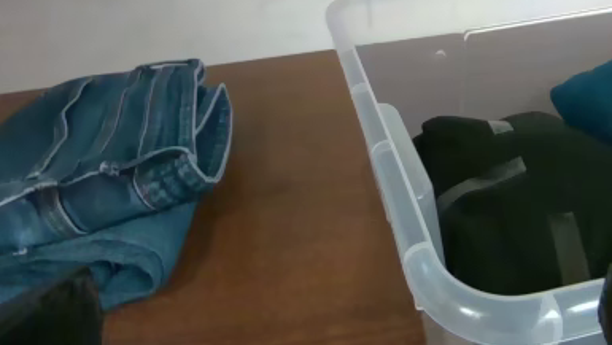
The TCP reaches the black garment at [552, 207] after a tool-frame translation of 10 cm right, 9 cm down and 14 cm forward.
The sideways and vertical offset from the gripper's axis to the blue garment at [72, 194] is 18 cm left and 12 cm down.
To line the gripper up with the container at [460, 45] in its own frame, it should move 8 cm right and 5 cm down.
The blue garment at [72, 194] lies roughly 29 cm from the fingertips.
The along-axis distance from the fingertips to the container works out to 29 cm.
